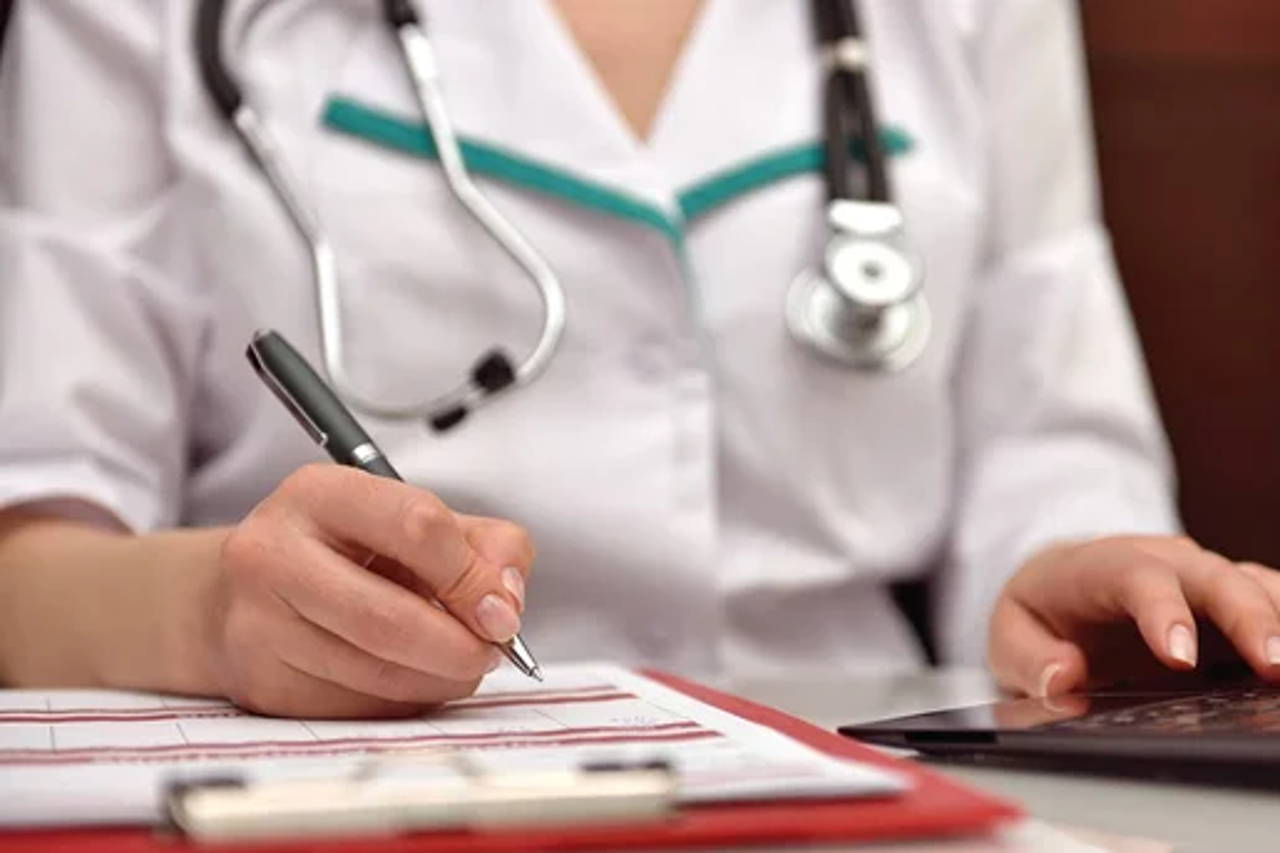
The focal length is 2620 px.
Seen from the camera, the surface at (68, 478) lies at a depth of 98.0 cm.
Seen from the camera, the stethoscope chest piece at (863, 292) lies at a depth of 104.0 cm.
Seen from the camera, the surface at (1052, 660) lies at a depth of 84.0 cm.
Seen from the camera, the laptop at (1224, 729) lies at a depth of 64.8 cm.
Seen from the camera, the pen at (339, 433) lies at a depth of 78.4 cm.
